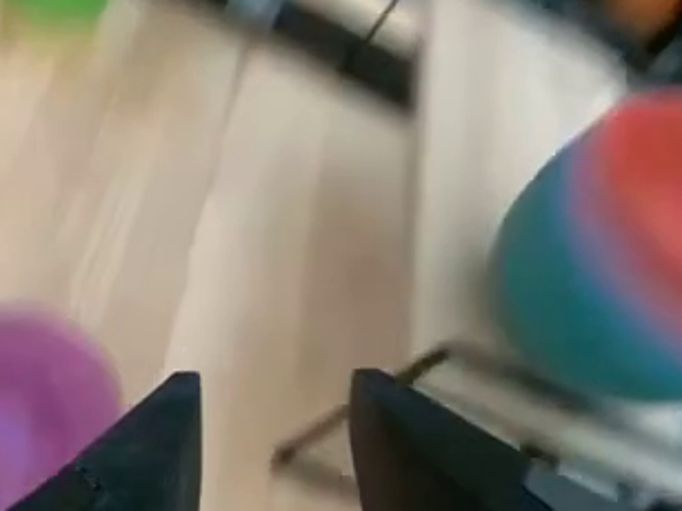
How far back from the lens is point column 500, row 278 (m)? 0.405
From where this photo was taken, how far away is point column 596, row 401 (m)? 0.412
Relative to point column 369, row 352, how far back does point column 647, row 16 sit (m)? 2.647
